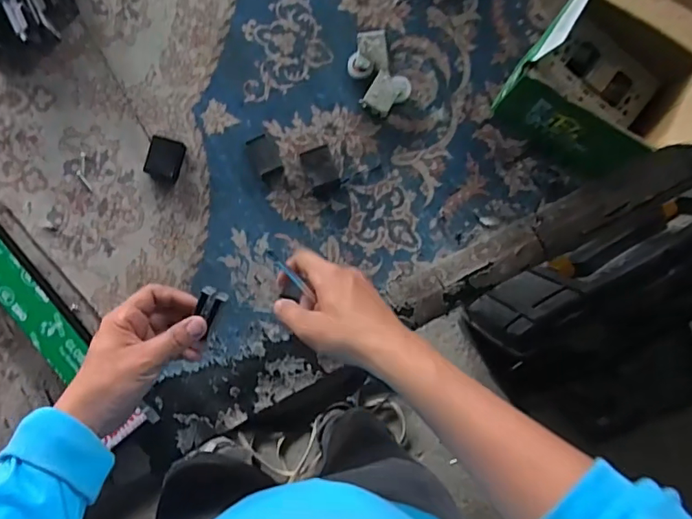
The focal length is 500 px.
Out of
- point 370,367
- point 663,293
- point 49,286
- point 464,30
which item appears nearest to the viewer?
point 370,367

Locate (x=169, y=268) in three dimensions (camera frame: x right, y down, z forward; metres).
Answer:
(-0.194, 0.010, 0.540)

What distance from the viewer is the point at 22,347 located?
52.6 centimetres

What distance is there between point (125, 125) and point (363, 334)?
1.210 ft

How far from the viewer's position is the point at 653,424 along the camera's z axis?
1.32m

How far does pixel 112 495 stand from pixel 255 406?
1.05m

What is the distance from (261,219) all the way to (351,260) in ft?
0.36

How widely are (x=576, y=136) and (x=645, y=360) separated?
1003 millimetres

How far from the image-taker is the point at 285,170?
0.55 metres

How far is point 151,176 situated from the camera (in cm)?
54.8

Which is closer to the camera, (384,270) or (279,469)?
(384,270)

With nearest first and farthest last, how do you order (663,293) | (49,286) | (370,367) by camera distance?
(370,367)
(49,286)
(663,293)

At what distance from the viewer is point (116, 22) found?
0.56 meters

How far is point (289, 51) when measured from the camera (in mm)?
569

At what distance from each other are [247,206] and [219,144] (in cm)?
7.7

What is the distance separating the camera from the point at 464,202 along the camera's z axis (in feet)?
1.84

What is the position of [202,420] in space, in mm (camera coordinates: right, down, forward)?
(-151, 170, 520)

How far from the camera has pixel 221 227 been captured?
1.795ft

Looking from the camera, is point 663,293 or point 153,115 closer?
point 153,115

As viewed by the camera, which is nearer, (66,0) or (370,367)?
(370,367)

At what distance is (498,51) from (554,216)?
0.641 feet

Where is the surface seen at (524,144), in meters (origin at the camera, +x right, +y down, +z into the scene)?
(0.197, -0.127, 0.572)

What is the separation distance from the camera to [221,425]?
1.701 feet
